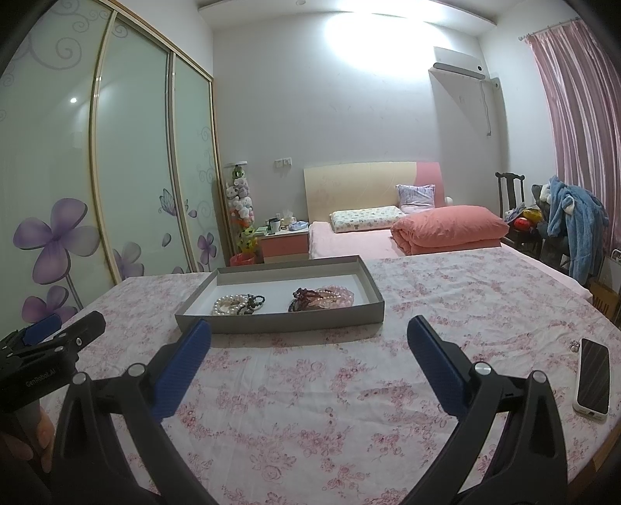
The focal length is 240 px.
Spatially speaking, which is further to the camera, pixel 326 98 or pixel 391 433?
pixel 326 98

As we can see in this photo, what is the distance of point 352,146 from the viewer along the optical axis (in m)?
2.24

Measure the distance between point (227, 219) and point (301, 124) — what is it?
4.201 ft

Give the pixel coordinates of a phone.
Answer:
(593, 379)

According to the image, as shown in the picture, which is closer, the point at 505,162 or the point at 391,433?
the point at 391,433

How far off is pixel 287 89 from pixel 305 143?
65.6 centimetres

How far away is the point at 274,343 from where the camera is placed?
0.31 meters

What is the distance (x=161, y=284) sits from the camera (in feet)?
1.82

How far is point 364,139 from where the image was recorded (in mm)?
2212

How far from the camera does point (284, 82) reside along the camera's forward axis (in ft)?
6.70

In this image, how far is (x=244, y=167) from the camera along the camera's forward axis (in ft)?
7.58

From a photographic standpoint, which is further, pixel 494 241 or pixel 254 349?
pixel 494 241

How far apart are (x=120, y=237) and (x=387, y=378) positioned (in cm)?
131.6

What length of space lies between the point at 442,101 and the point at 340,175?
1598 mm

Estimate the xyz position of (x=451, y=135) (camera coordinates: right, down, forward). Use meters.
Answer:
(1.627, -1.350, 2.140)

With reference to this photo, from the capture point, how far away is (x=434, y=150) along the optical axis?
2206 mm

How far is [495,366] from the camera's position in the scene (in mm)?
192

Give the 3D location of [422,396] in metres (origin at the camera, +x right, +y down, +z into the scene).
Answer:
(0.115, 0.145, 0.191)
